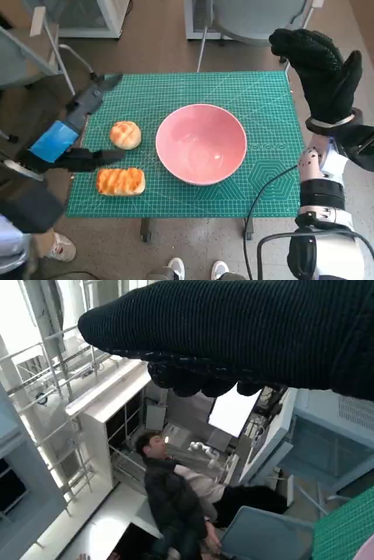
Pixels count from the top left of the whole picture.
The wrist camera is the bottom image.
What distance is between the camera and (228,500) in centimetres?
121.9

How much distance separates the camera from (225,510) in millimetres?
1218

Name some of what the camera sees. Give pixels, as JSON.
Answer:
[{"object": "seated person", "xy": [176, 496]}]

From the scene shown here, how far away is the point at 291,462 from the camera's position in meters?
0.88
